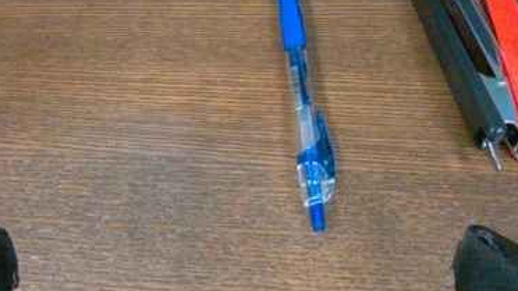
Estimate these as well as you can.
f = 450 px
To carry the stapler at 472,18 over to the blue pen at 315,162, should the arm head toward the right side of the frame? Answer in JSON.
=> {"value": "no"}
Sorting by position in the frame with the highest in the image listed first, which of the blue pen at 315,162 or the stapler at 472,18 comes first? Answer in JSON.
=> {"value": "the stapler"}
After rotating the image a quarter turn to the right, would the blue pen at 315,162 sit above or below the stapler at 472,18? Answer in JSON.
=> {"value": "above"}
